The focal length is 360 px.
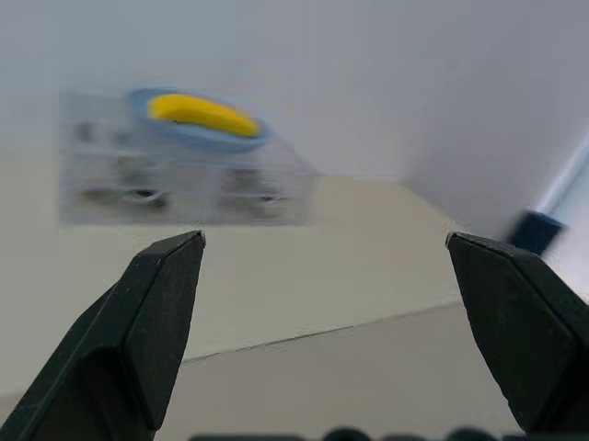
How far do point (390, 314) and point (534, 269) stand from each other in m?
0.38

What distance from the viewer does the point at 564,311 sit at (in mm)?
63

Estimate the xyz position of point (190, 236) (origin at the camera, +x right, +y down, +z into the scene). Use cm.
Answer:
(-2.7, 0.4, 9.4)

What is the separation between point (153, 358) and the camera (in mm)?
68

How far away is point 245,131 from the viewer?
52.0 cm

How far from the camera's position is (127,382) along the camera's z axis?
0.204 ft

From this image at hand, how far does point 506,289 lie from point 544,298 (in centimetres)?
1.1

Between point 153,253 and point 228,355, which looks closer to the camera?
point 153,253

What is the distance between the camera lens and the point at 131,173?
1.293 ft

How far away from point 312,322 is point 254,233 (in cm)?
16.4

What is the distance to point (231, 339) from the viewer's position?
0.32 meters

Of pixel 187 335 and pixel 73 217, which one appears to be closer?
pixel 187 335

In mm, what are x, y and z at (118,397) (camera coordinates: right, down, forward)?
(-31, 31, 63)

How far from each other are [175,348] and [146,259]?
0.069 feet

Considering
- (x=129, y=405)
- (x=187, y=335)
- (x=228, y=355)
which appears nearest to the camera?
(x=129, y=405)

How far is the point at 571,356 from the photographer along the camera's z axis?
0.06 meters

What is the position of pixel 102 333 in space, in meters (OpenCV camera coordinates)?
(-0.032, 0.019, 0.060)

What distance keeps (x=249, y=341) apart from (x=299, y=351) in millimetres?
47

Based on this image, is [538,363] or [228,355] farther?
[228,355]

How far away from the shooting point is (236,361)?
29.9 centimetres

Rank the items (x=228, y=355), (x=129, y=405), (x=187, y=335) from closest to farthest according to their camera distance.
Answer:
(x=129, y=405) → (x=187, y=335) → (x=228, y=355)

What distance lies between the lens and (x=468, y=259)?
93mm

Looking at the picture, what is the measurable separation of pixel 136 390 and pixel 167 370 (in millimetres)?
12
